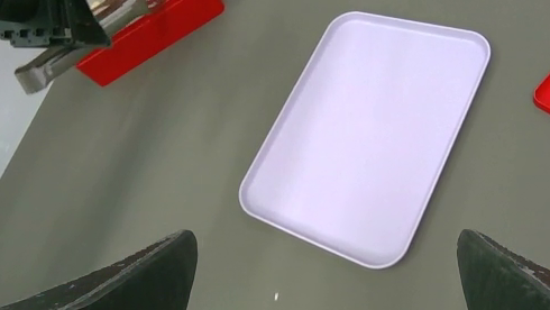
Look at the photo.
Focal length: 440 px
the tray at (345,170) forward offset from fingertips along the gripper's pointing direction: 10.2 in
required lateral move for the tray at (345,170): right
